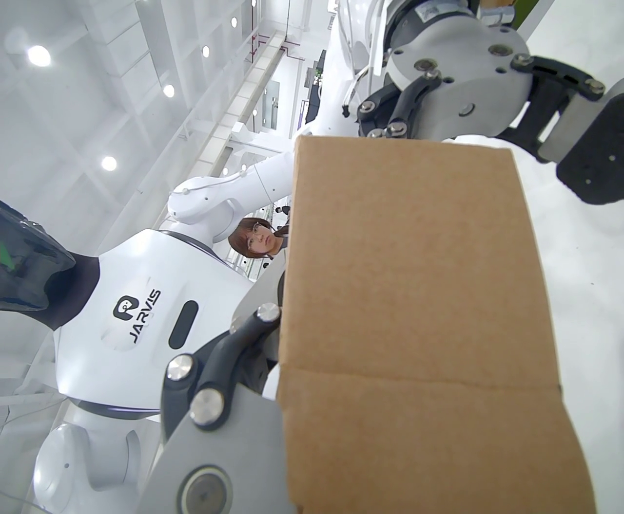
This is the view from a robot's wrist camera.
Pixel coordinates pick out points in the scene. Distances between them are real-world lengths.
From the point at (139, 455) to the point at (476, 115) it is 59.6 cm.
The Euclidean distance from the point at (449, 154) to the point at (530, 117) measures 8.1 cm.
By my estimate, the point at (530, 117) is 10.8 cm from the camera.
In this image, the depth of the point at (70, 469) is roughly 26.5 cm.
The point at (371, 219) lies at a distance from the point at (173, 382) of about 7.5 cm.
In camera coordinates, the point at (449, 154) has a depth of 7.7 cm.
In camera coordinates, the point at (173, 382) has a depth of 6.5 cm.
